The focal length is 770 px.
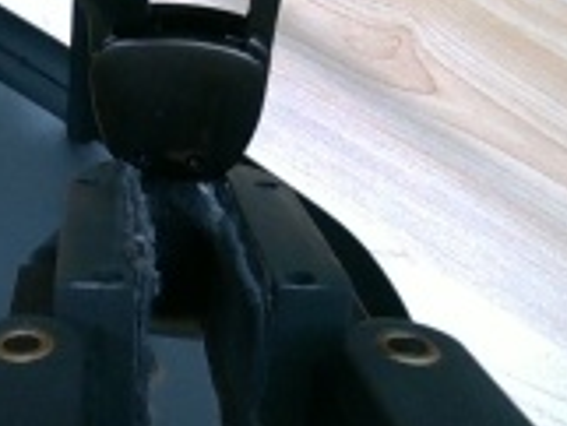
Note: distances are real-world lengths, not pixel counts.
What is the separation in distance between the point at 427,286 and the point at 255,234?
0.650ft

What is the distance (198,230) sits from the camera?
0.098 metres

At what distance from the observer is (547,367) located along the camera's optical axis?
284 millimetres

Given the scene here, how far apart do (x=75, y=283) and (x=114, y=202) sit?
0.061 ft

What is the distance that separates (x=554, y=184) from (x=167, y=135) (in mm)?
240

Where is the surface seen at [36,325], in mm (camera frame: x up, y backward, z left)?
(-11, -73, 24)

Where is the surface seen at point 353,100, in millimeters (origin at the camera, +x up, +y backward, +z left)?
(41, -289, -24)

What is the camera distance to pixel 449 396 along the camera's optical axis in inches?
2.79

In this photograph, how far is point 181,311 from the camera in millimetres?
98

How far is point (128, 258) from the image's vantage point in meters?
0.082

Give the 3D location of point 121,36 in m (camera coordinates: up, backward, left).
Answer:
(0.019, -0.081, 0.018)

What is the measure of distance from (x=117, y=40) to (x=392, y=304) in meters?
0.177

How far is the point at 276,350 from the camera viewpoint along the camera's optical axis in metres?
0.079

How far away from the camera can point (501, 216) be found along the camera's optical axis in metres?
0.294

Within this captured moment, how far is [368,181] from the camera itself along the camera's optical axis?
11.13 inches

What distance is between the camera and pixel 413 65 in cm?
29.9

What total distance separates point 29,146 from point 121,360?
187 mm
